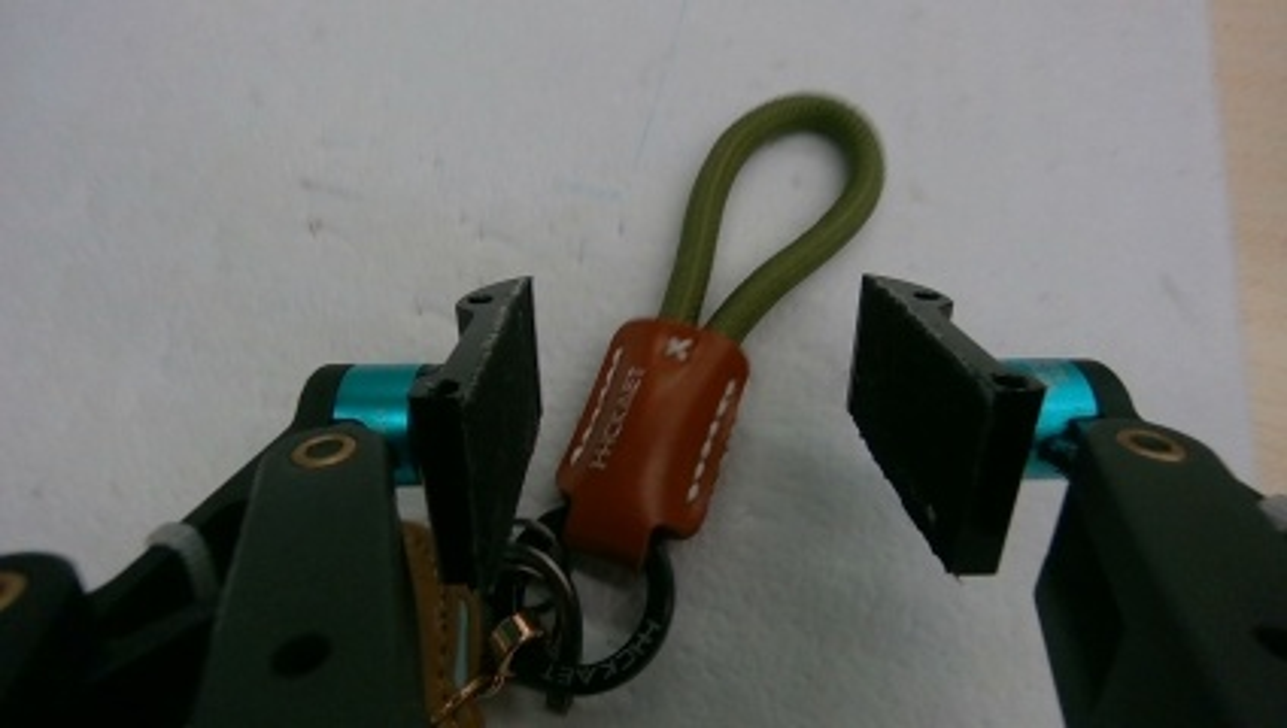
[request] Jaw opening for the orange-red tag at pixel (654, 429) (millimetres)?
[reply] ~22 millimetres
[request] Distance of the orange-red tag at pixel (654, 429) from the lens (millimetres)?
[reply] ~99 millimetres
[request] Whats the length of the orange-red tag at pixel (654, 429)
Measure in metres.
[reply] ~0.038 metres
